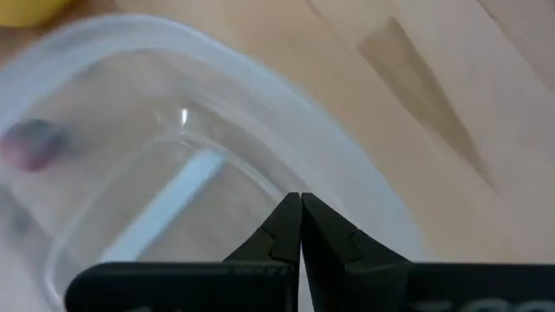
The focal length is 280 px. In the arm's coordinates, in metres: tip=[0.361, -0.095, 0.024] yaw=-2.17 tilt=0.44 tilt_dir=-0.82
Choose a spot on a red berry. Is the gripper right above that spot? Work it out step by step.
Red berry: pixel (33, 142)
Going straight down, the gripper lands at: (292, 200)
Error right in the image ≈ -0.123 m
Error up in the image ≈ 0.030 m
Image right, in the arm's axes = (cos(yaw), sin(yaw)) = (cos(-2.17), sin(-2.17)) = (-0.564, -0.826)
Image up, in the arm's axes = (-sin(yaw), cos(yaw)) = (0.826, -0.564)
Move = error right * image right + error up * image up = -0.123 * (-0.564, -0.826) + 0.030 * (0.826, -0.564) = (0.094, 0.085) m
Target = tip + move = (0.361, -0.095) + (0.094, 0.085) = (0.455, -0.010) m
Length of the move = sqrt(0.094^2 + 0.085^2) = 0.127 m
Lined up (within 0.02 m)? 0.127 >= 0.02, so no
